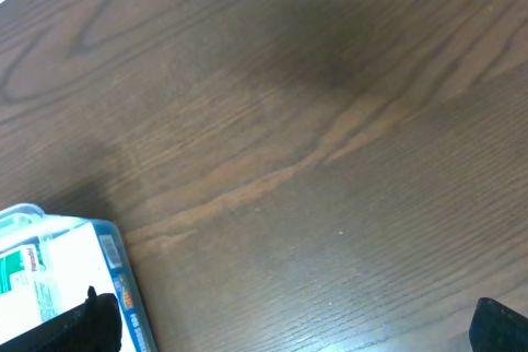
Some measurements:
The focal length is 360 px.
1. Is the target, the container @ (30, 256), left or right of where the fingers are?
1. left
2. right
1.
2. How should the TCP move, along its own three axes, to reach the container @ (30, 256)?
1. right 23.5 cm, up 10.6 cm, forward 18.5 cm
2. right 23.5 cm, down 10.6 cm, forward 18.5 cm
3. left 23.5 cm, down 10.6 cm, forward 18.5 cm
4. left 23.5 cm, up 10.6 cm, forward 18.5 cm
3.
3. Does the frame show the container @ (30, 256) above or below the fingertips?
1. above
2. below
1.
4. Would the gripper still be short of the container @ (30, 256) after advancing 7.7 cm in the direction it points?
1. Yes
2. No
1.
